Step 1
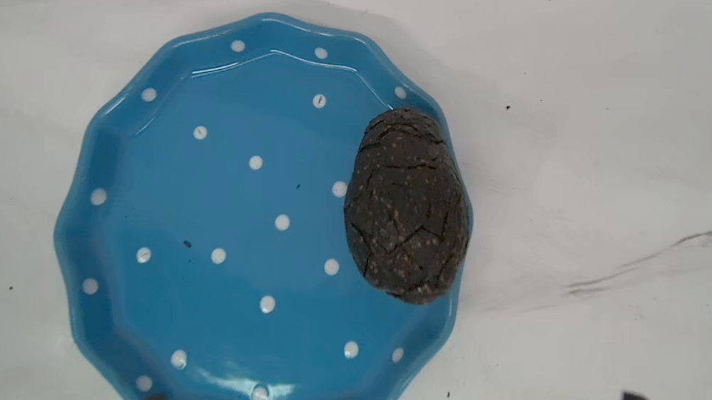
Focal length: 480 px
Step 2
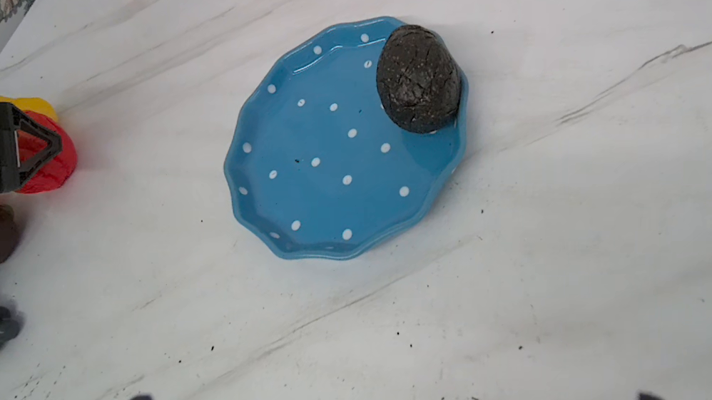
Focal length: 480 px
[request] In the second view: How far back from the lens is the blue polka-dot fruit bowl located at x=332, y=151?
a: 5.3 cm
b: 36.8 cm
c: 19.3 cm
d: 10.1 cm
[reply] b: 36.8 cm
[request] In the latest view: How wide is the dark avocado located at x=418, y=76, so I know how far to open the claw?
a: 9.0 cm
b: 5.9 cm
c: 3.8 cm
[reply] b: 5.9 cm
